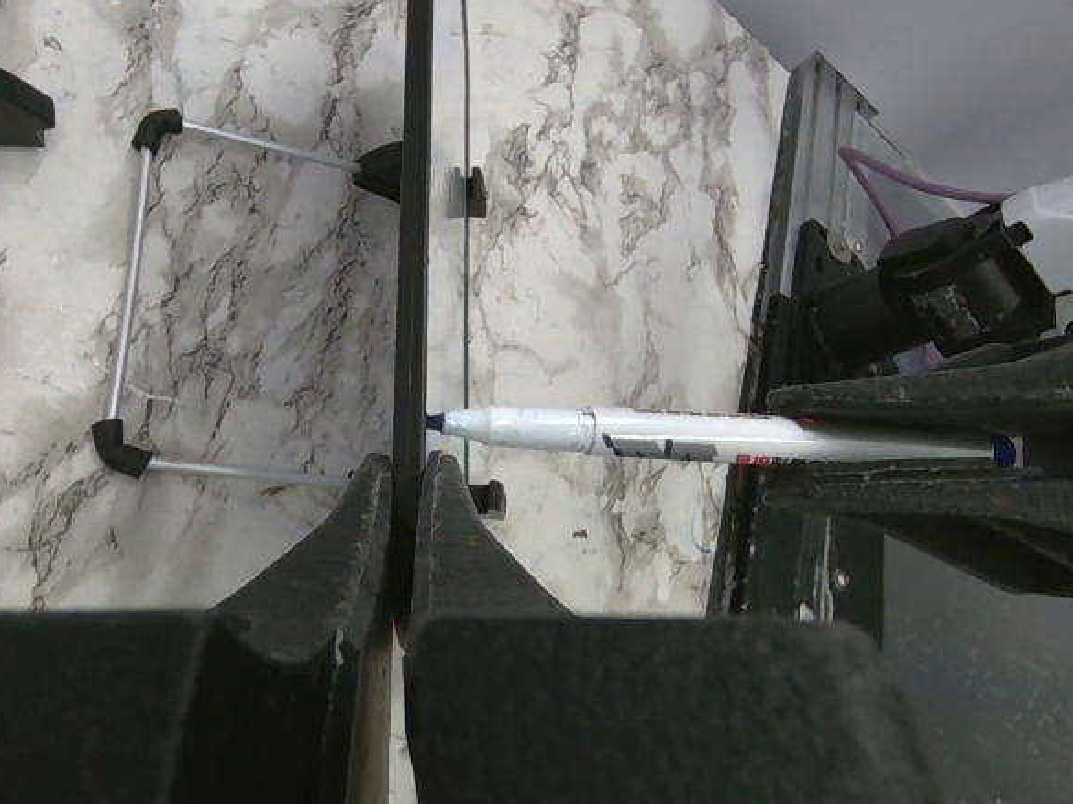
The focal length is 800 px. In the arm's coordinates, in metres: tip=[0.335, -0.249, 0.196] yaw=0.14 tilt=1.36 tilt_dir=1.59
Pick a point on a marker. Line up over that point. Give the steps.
Marker: at (760, 441)
Where the gripper would land: (183, 613)
Error right in the image ≈ 0.064 m
Error up in the image ≈ 0.008 m
Image right, in the arm's axes = (cos(yaw), sin(yaw)) = (cos(0.14), sin(0.14)) = (0.990, 0.140)
Image up, in the arm's axes = (-sin(yaw), cos(yaw)) = (-0.140, 0.990)
Move = error right × image right + error up × image up = 0.064 × (0.990, 0.140) + 0.008 × (-0.140, 0.990) = (0.062, 0.017) m
New position = tip + move = (0.335, -0.249) + (0.062, 0.017) = (0.397, -0.232) m
Length of the move = √(0.062² + 0.017²) = 0.064 m
Lined up already (within 0.02 m)? 0.064 ≥ 0.02, so no
